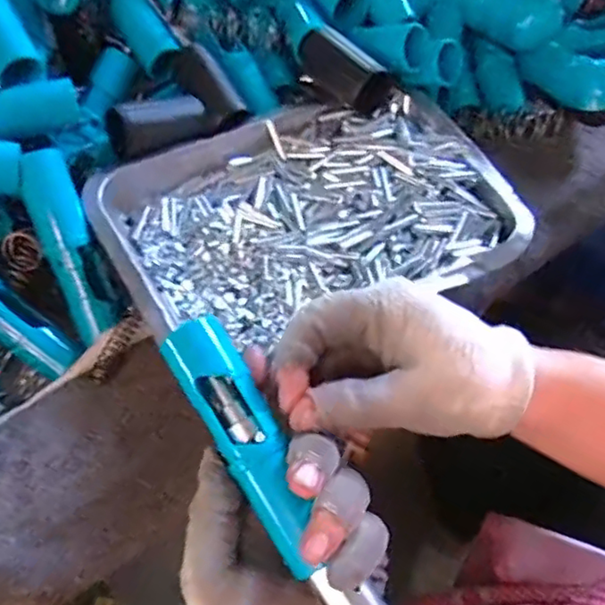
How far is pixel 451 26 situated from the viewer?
0.527 meters

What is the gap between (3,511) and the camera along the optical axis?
12.59 inches

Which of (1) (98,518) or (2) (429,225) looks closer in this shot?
(1) (98,518)

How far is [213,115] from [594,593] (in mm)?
373

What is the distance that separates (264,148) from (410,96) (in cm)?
11.2

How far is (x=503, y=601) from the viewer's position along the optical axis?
485 millimetres

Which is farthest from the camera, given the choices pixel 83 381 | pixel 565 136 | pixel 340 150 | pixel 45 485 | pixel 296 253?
pixel 565 136

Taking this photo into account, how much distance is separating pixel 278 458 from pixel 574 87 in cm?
39.3

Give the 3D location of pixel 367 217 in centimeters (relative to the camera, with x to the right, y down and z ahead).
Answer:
(4.3, -5.4, 41.9)

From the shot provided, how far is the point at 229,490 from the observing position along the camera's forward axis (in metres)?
0.254

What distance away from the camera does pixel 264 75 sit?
0.490 metres

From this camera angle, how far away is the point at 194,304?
0.381 meters

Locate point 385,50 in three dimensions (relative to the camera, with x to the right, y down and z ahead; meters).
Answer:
(0.058, -0.172, 0.462)

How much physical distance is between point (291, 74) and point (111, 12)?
135 millimetres

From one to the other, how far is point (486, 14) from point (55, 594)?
50.9 centimetres

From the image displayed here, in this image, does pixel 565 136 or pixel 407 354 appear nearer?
pixel 407 354

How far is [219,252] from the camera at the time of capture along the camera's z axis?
407 mm

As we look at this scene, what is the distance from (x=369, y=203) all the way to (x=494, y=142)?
12.9 cm

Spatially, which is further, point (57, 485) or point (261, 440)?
point (57, 485)

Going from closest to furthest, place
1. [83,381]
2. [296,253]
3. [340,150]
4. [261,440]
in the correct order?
1. [261,440]
2. [83,381]
3. [296,253]
4. [340,150]

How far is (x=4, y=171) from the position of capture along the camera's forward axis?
37.9 cm

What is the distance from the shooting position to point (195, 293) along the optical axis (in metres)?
0.388

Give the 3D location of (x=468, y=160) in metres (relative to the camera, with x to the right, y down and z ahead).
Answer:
(0.113, -0.094, 0.438)
